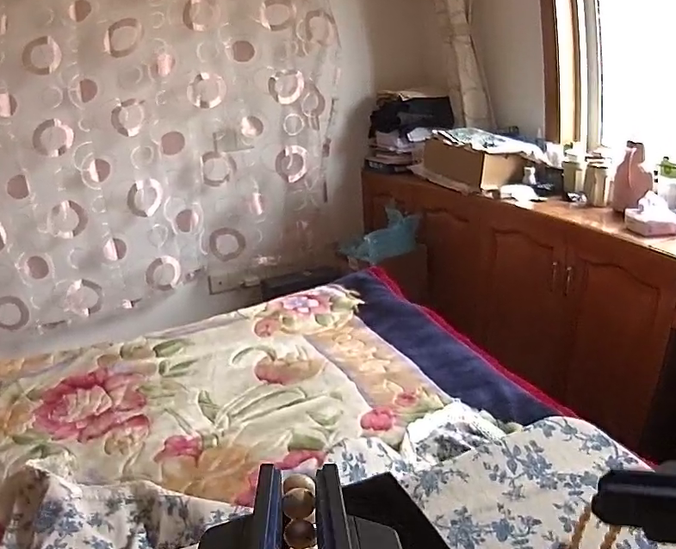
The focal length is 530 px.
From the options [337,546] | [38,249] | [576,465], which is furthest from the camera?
[38,249]

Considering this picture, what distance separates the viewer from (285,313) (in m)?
1.467

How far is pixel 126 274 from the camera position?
2.010 meters

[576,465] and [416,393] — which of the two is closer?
[576,465]

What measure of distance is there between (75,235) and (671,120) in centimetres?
224.7

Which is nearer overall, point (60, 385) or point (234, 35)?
point (60, 385)

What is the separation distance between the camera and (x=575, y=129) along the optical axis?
6.343 feet

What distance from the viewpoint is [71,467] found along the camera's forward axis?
861 mm

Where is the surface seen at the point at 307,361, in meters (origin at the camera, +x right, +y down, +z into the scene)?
(-0.070, 0.205, 1.234)

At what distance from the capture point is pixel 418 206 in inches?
82.79

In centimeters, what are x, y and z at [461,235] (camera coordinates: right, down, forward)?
(45.4, -15.1, 192.3)

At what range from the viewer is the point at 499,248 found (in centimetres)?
176.5

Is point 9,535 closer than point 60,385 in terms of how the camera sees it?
Yes

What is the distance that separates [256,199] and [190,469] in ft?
4.826

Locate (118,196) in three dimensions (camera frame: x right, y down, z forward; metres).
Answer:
(-0.838, -0.320, 1.916)

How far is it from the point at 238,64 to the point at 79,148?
0.698 metres

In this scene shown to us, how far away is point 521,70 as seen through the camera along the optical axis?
1.980 m

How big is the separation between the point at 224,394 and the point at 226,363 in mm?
133

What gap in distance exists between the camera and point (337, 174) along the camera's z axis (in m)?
2.336

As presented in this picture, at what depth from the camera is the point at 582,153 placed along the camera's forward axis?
5.922 ft

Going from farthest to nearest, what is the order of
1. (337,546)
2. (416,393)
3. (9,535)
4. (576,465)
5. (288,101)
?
(288,101)
(416,393)
(9,535)
(576,465)
(337,546)

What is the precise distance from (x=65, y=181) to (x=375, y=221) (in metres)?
1.330

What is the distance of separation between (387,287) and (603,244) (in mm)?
652
